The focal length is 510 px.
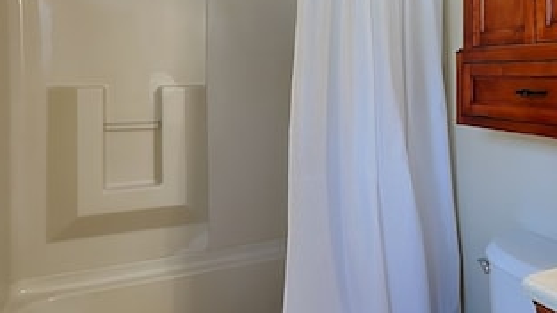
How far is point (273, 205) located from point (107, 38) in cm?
105

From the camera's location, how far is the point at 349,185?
1616 mm

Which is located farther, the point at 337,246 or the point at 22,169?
the point at 22,169

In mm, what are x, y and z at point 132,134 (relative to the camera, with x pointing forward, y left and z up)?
(2408, 609, 111)

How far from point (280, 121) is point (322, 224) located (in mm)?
1004

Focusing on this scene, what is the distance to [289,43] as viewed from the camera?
251 centimetres

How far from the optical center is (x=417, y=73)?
5.57 ft

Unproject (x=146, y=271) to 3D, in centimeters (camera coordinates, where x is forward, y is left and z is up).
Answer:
(246, 54, -48)

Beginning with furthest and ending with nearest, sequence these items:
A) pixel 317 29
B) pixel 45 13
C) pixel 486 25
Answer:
pixel 45 13
pixel 317 29
pixel 486 25

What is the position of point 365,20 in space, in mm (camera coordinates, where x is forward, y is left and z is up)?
(1572, -278, 436)

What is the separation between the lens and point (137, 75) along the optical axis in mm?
2369

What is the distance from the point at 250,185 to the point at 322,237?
96 centimetres

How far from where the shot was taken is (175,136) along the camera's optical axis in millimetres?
2438

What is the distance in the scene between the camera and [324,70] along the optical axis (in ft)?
5.16

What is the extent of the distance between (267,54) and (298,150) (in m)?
1.02

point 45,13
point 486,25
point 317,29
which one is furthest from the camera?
point 45,13

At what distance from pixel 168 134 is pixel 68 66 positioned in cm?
48

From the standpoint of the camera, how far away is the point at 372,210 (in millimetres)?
1635

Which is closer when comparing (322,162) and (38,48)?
(322,162)

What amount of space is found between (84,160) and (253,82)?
2.54 feet

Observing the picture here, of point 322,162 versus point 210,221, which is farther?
point 210,221

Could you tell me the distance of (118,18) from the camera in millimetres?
2320

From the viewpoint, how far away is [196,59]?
2415 millimetres
